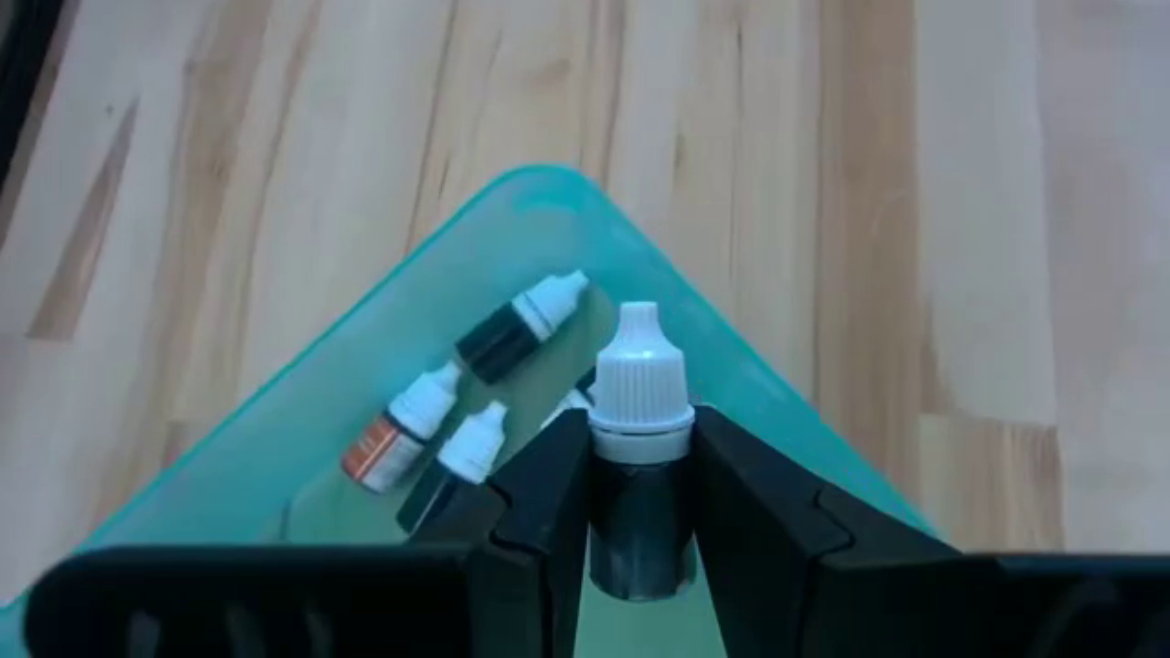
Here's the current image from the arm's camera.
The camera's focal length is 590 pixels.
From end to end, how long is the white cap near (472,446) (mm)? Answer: Roughly 25 mm.
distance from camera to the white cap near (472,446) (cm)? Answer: Somewhere near 18.6 cm.
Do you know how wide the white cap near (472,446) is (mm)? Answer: 14 mm, roughly.
